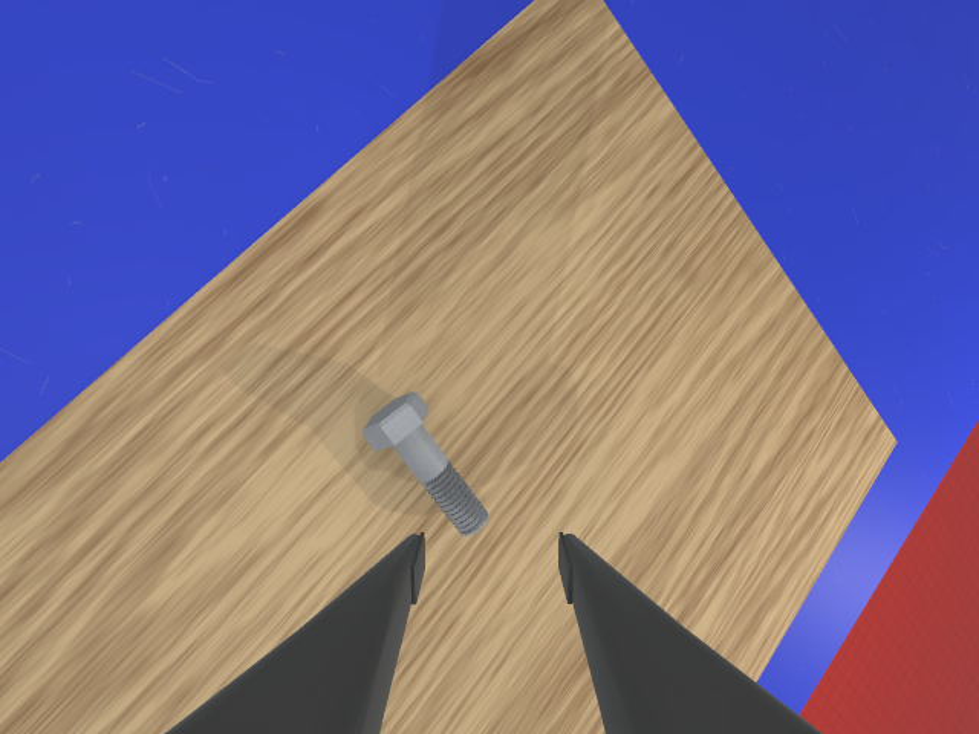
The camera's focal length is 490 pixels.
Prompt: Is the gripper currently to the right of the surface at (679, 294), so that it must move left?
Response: Nope

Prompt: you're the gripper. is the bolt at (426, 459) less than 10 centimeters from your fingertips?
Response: Yep

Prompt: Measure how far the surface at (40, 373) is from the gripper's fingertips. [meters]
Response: roughly 0.172 meters

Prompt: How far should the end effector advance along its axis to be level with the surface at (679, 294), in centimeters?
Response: Approximately 16.4 centimeters.

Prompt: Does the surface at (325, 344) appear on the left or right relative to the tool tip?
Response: Left, I think.

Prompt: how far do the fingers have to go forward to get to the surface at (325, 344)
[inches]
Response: 3.5 inches.

